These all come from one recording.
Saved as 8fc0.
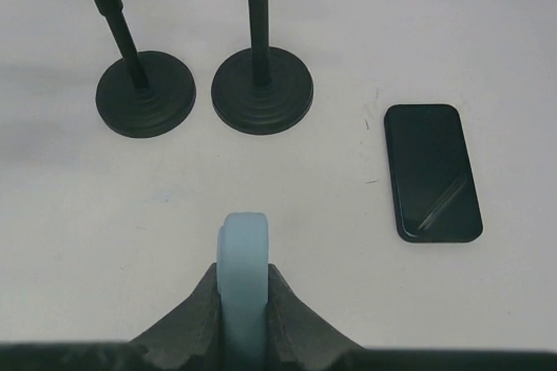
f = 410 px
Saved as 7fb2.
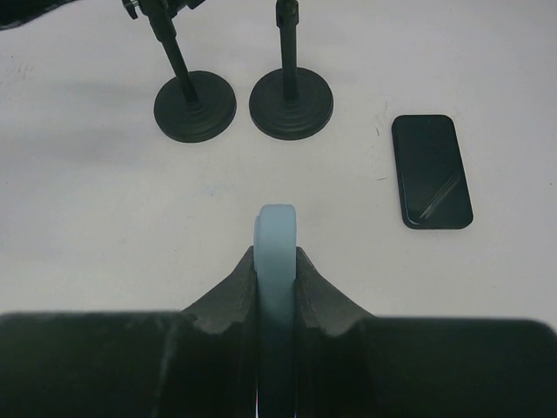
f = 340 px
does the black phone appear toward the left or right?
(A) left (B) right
(B)
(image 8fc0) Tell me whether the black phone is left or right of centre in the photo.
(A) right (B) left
(A)
